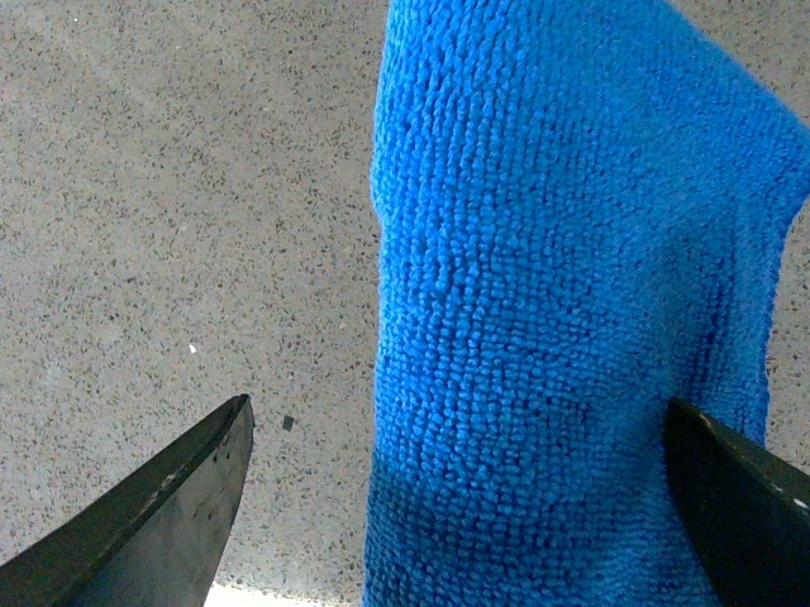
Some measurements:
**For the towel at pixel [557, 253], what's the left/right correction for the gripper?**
right 1.6 cm

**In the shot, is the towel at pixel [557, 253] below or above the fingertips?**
above

